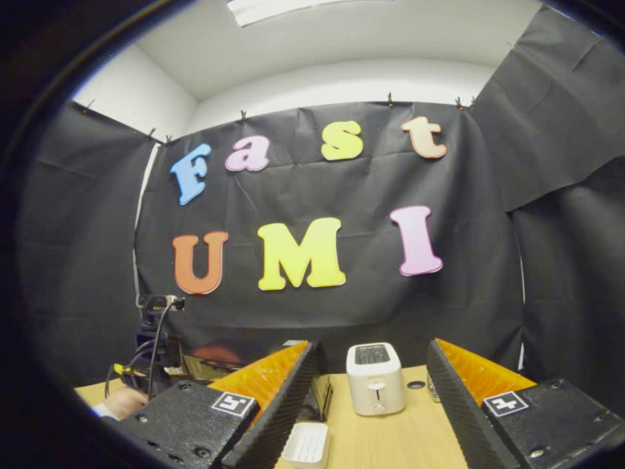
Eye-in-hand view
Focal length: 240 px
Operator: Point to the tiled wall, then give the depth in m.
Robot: I can't answer that: there isn't a tiled wall in the photo.
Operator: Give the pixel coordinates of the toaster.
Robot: column 374, row 378
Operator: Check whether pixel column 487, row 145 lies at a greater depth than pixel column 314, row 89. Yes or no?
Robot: no
